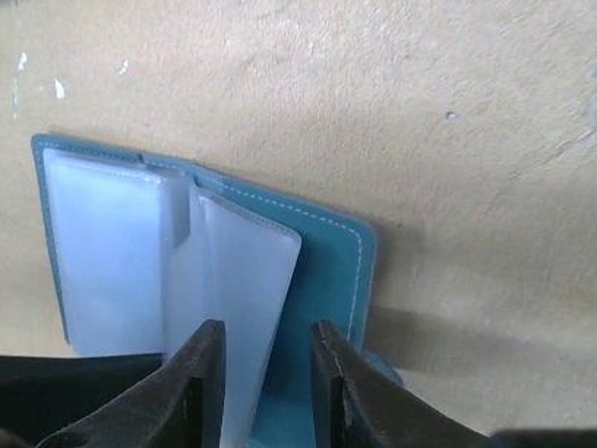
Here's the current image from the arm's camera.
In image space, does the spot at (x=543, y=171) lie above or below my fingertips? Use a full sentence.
The spot at (x=543, y=171) appears above the fingertips in the image.

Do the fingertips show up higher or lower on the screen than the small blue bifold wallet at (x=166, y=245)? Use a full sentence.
In the camera image, the fingertips appear lower than the small blue bifold wallet at (x=166, y=245).

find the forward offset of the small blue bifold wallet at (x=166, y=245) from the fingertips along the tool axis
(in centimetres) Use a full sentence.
In the pointing direction, the distance still to close between the jaws and the small blue bifold wallet at (x=166, y=245) is 5.2cm.

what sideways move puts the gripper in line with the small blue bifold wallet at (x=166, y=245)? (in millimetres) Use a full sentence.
For the fingers to line up with the small blue bifold wallet at (x=166, y=245), the hand should shift 36mm left.

